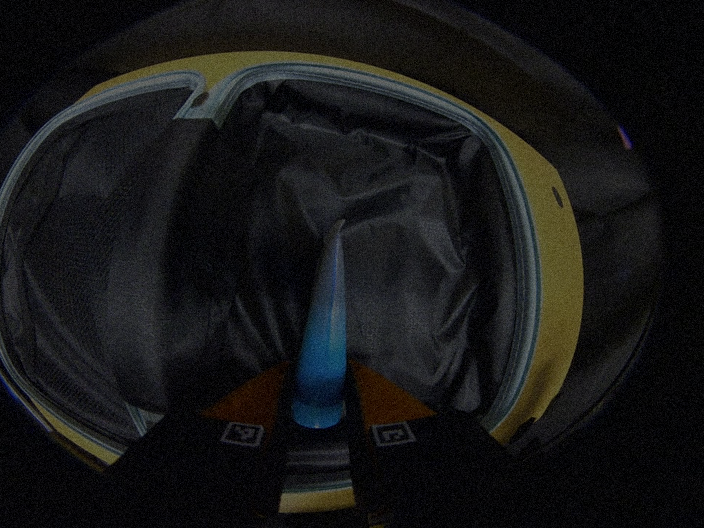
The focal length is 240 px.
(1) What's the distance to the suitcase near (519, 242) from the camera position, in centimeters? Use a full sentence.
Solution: The photo places the suitcase near (519, 242) at a depth of 14.4 cm.
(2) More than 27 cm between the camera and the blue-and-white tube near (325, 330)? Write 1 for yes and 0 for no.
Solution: 0
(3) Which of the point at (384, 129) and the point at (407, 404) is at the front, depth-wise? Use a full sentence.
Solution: The nearer to the camera, of the point at (384, 129) and the point at (407, 404), is the point at (407, 404).
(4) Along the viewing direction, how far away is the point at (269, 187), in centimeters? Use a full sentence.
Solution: The camera sees the point at (269, 187) at a depth of 13.8 cm.
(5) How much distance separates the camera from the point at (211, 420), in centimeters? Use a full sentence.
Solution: The point at (211, 420) appears at a camera distance of 5.6 cm.
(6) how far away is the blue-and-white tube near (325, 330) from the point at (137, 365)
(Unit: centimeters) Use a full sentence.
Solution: The 3D distance between the point at (137, 365) and the blue-and-white tube near (325, 330) comes to 9.3 cm.
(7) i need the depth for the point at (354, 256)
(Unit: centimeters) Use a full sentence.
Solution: In this image, the depth of the point at (354, 256) is roughly 15.4 cm.
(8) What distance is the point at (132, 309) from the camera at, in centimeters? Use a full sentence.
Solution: As far as I can tell, the point at (132, 309) is 5.6 cm from the camera.
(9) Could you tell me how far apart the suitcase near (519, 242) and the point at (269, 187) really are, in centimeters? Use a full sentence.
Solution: The real-world distance between the suitcase near (519, 242) and the point at (269, 187) is approximately 18.3 cm.
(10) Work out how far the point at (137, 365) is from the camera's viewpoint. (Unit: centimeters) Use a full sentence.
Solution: The z-distance from the camera to the point at (137, 365) is 5.2 cm.
